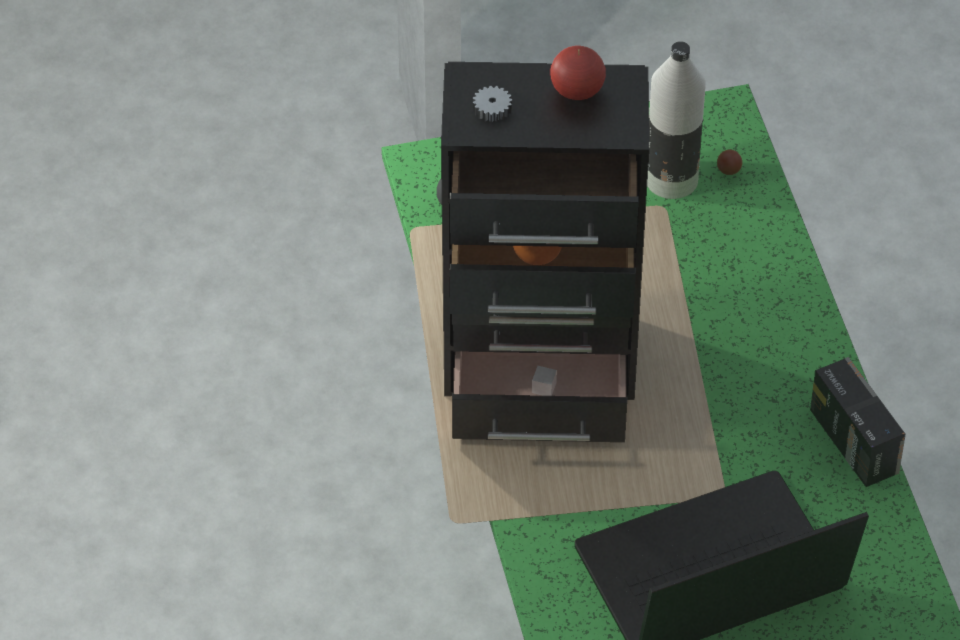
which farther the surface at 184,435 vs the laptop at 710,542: The surface at 184,435.
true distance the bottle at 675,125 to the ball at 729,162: 18 centimeters.
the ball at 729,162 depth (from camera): 540 centimeters.
